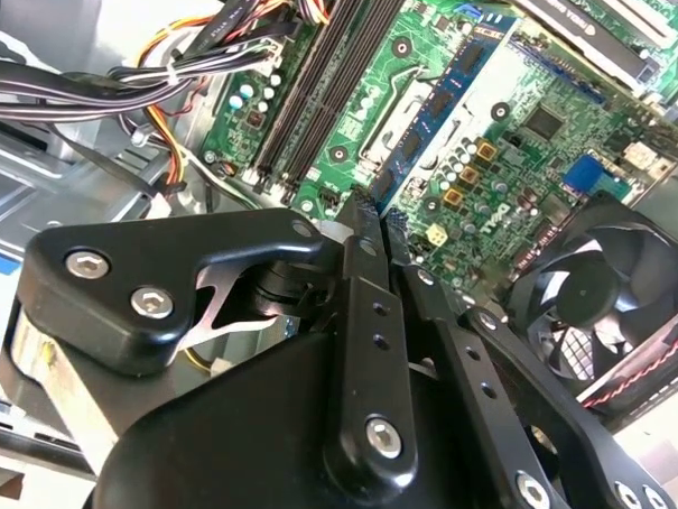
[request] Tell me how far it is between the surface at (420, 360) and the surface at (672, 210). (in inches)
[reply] Close to 9.1 inches.
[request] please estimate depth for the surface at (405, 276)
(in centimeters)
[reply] 12.1 centimeters.
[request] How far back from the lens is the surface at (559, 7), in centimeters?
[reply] The depth is 18.8 centimeters.
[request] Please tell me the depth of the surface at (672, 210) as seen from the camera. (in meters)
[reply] That's 0.249 meters.
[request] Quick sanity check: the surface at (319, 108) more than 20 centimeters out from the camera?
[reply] Yes
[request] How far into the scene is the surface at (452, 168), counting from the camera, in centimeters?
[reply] 29.7 centimeters from the camera.
